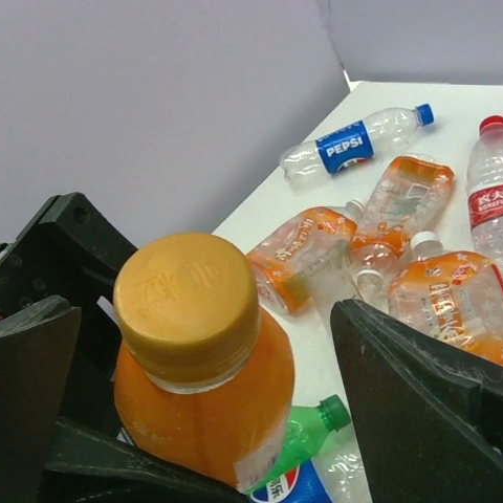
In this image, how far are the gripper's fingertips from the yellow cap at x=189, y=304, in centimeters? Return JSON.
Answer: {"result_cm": 3.5}
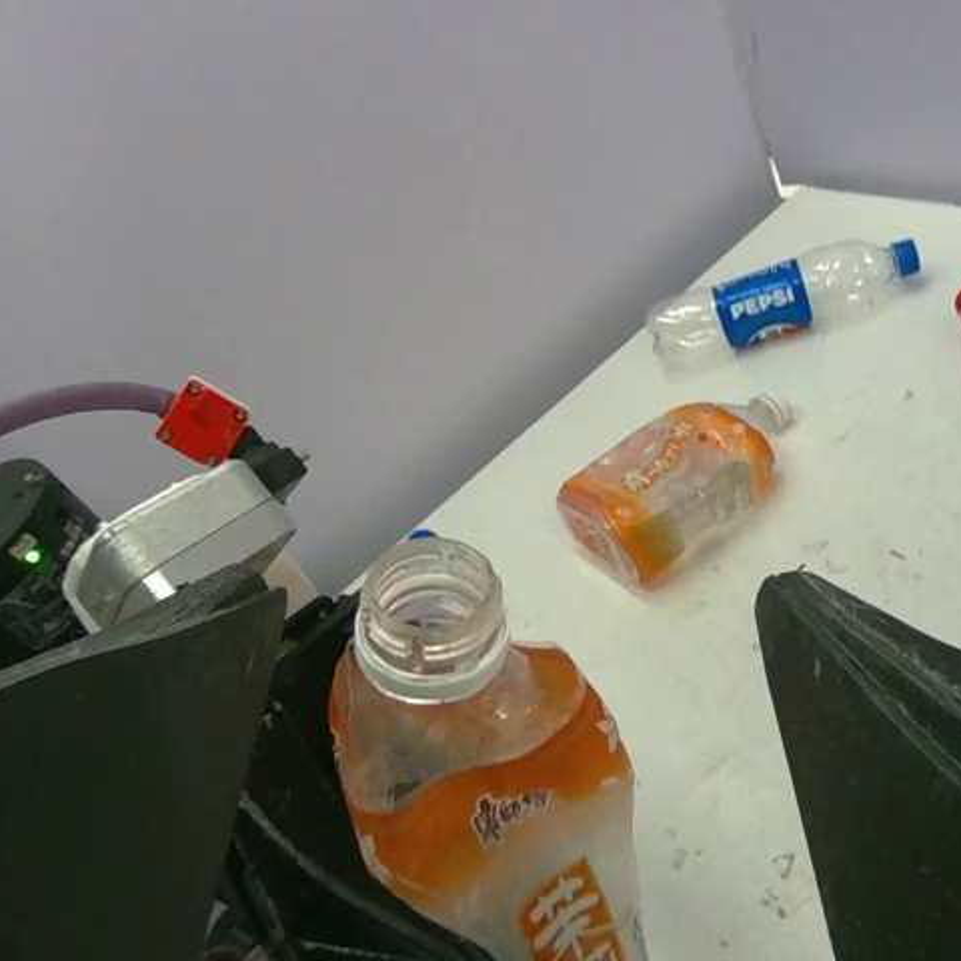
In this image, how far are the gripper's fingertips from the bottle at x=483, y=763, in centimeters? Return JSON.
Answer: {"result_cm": 5.9}
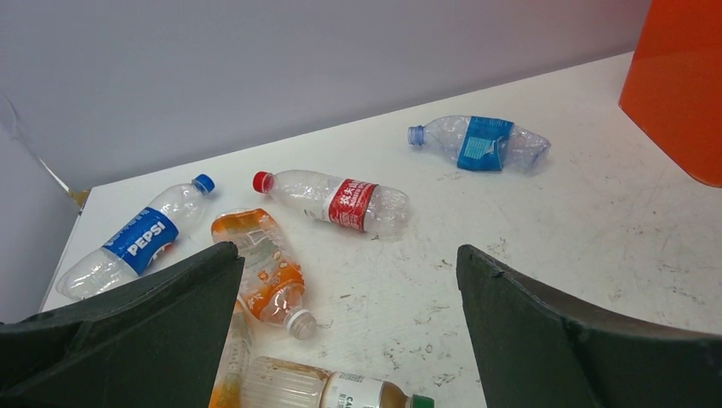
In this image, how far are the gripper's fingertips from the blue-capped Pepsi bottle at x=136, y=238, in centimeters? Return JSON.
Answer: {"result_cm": 43.0}
